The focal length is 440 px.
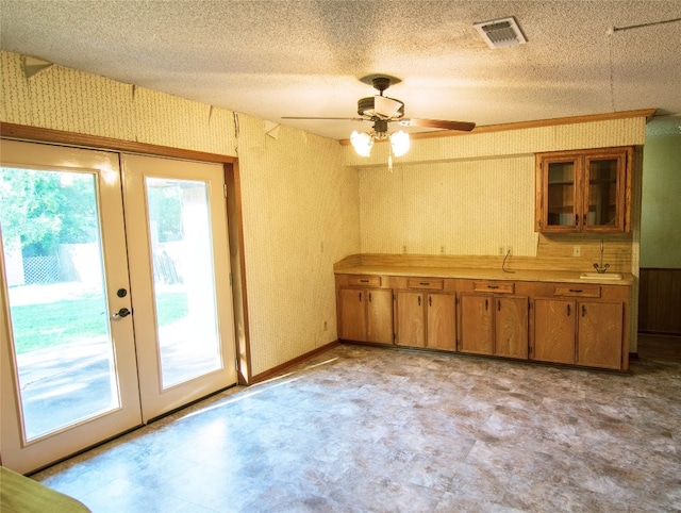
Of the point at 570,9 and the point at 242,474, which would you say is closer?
the point at 570,9

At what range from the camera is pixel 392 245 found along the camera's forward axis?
5.82 m

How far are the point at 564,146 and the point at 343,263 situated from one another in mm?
2769

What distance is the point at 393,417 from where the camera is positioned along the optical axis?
3410 millimetres

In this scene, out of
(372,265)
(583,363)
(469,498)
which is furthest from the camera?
(372,265)

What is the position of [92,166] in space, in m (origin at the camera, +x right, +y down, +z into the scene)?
(-1.68, -0.61, 2.98)

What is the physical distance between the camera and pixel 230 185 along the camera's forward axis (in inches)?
158

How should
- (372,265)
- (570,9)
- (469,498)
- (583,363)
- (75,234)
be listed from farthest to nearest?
(372,265) > (583,363) > (75,234) > (469,498) > (570,9)

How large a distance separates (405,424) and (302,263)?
85.1 inches

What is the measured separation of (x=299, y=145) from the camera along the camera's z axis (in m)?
4.79

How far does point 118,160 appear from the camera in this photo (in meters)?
3.15

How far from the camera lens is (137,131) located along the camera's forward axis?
10.4 ft

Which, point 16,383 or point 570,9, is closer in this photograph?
point 570,9

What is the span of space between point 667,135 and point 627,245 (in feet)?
6.44

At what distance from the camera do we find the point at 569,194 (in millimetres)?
4539

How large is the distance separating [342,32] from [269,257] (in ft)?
8.39

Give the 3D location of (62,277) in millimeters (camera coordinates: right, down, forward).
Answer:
(-1803, 134, 2855)

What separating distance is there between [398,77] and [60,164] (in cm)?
227

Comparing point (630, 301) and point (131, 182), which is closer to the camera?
point (131, 182)

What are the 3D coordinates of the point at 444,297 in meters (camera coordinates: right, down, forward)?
(1.14, 0.45, 4.84)

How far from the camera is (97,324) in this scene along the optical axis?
3.06m

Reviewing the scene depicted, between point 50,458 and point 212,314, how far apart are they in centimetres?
154

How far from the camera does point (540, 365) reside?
4.47 meters
